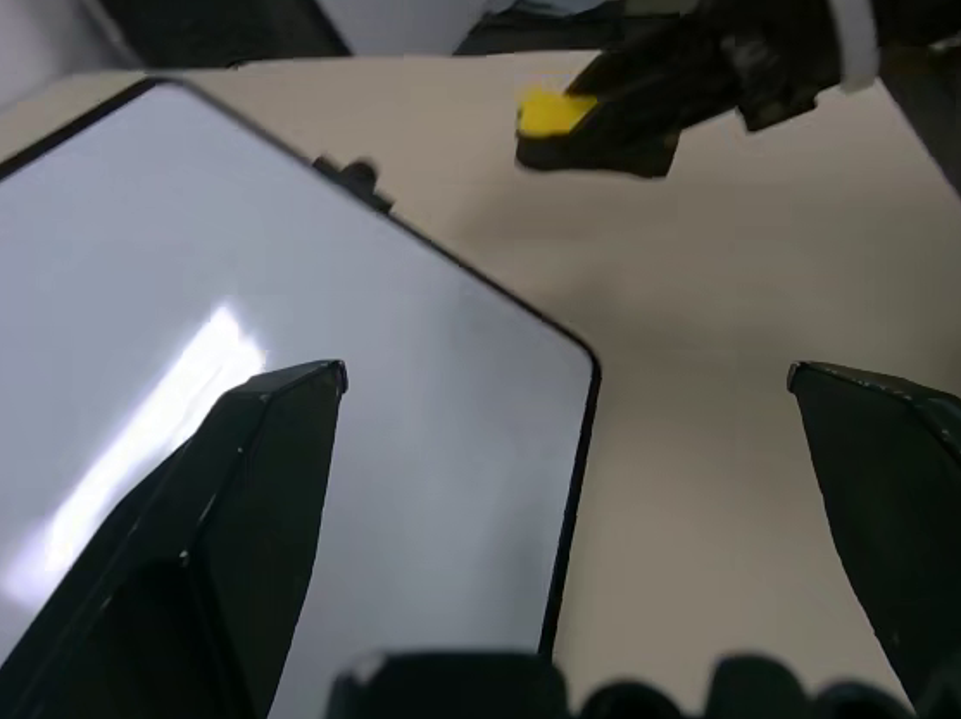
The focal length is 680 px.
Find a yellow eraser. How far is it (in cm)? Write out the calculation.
Location: (551, 114)
Endpoints: (520, 111), (580, 119)
Apparent size = √((580 − 520)² + (119 − 111)²) = 61 px
True size ≈ 2.4 cm
Distance = focal length × true size ÷ apparent size = 680 × 2.4 ÷ 61 = 26.8 cm
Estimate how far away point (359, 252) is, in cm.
24.2
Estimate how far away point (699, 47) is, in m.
0.245
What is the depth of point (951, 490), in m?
0.068
